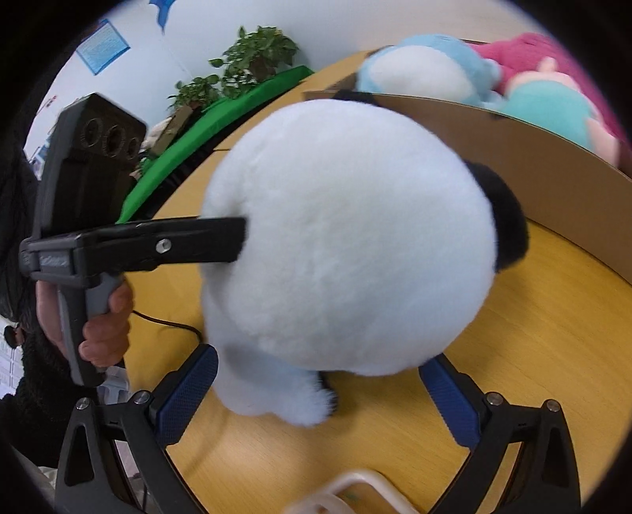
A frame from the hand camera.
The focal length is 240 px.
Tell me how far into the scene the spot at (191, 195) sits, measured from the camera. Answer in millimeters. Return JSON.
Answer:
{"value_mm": 438}
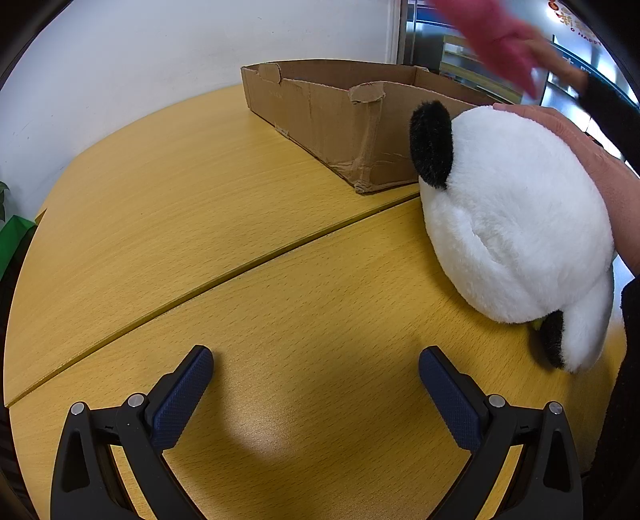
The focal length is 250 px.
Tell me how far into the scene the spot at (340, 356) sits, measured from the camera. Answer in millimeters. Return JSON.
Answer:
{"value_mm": 119}
